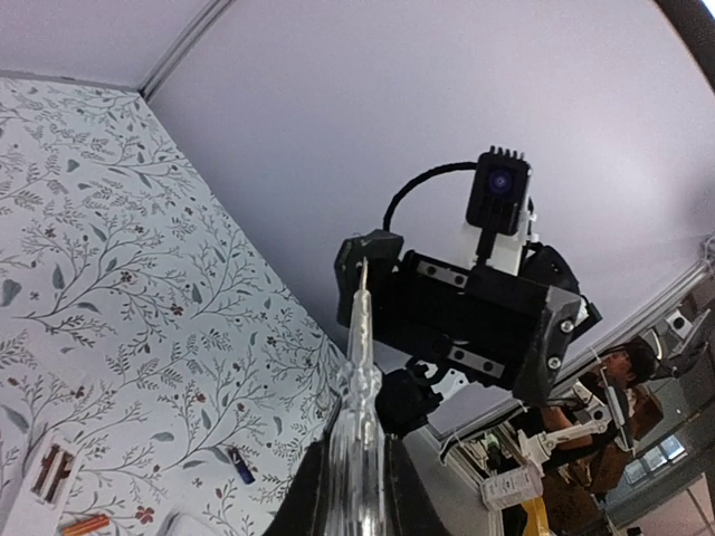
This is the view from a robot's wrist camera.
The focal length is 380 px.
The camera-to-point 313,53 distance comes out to 0.63 m.
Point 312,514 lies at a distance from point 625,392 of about 0.76 m.
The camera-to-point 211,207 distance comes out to 0.64 m.
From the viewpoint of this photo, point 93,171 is 0.44 m away.
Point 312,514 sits 0.06 m from the camera.
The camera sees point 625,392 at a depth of 0.57 m.
